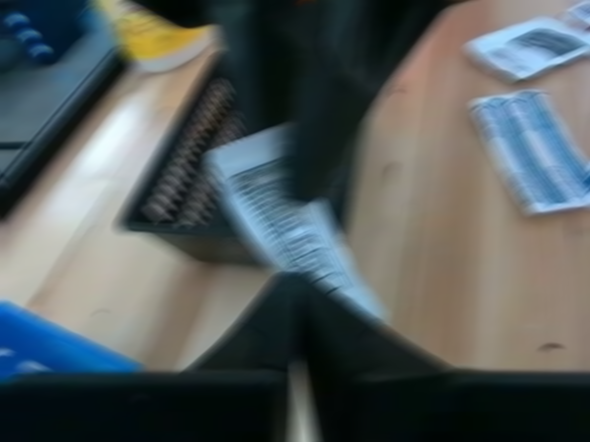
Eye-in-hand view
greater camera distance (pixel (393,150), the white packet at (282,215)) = pixel (393,150)
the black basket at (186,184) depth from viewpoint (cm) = 24
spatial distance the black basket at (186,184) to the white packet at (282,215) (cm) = 14
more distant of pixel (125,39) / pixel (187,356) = pixel (125,39)
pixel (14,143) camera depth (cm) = 240
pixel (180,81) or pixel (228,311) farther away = pixel (180,81)
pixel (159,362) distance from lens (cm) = 20
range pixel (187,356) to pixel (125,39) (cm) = 33
